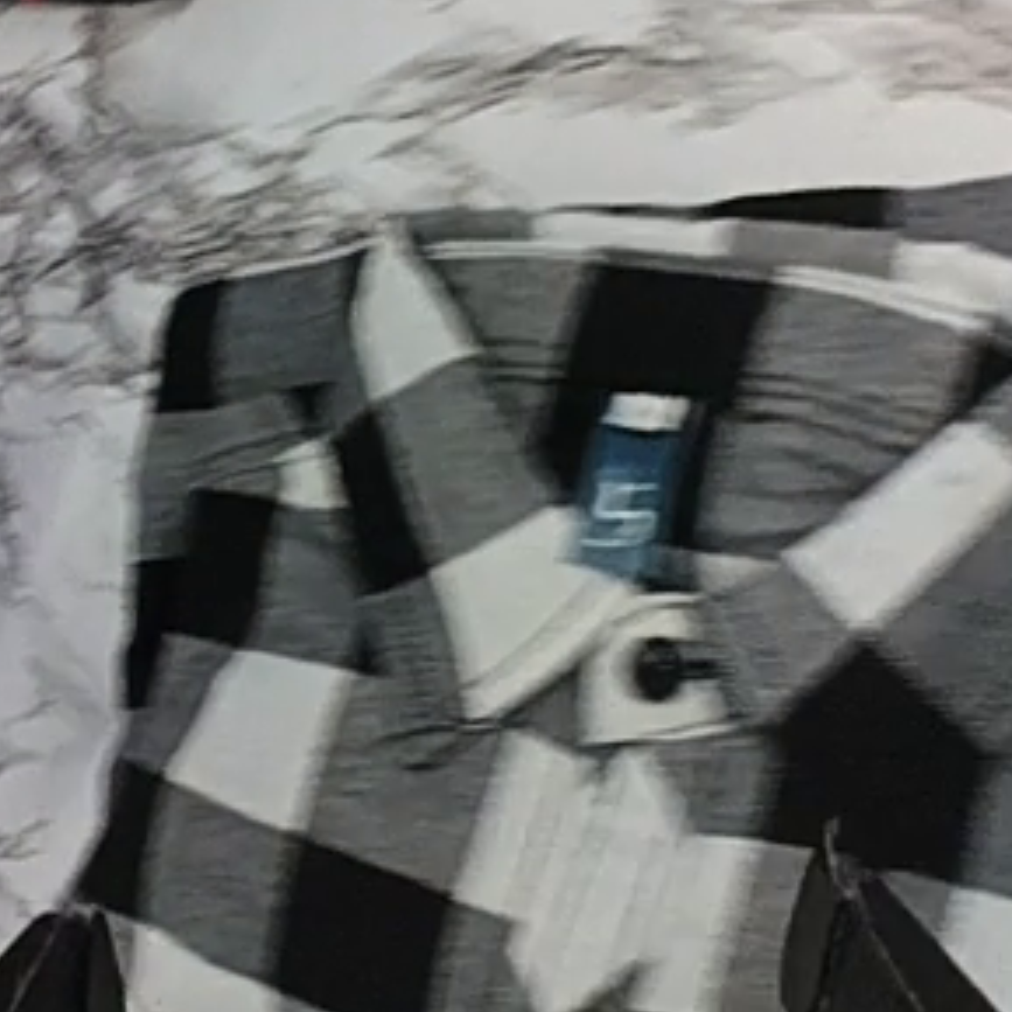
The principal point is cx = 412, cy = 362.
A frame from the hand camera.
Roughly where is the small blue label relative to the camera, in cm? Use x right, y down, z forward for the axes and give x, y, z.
(4.3, 1.5, 22.4)
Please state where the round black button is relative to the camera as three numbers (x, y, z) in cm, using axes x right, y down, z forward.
(4.4, 5.6, 21.1)
